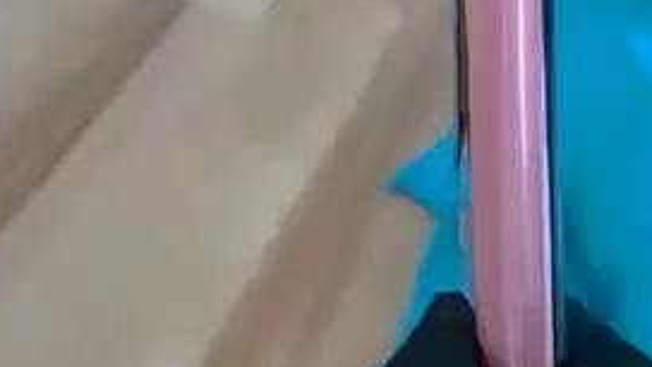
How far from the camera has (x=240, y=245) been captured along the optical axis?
0.733 ft

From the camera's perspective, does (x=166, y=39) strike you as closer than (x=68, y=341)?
No

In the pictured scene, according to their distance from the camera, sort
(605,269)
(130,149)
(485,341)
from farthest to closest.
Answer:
(130,149) > (605,269) > (485,341)

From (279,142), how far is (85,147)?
0.056 m

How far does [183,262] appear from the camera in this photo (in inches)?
8.67

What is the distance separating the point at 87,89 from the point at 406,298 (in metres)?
0.120

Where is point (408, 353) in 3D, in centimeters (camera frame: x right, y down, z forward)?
(0.9, 1.9, 8.4)

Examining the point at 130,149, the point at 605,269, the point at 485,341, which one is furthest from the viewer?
the point at 130,149

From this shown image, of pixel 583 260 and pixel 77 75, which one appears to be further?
pixel 77 75

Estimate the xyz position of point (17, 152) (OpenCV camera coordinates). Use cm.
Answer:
(-8.8, -0.9, 24.1)

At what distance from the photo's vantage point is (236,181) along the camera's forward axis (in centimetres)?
23.6

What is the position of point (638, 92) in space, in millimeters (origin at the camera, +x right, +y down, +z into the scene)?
(93, -27, 220)

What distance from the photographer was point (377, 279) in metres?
0.217

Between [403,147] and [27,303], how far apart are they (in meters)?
0.114

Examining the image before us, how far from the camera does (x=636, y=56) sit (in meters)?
0.224

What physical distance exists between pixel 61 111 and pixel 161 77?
1.24 inches

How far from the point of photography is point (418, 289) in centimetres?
21.5

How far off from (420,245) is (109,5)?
0.137 metres

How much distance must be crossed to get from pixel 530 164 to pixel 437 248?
0.133 metres

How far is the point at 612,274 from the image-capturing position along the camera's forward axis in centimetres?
20.4

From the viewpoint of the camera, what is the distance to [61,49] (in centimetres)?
26.5

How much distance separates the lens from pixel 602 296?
202mm

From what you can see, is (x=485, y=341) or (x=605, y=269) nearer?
(x=485, y=341)
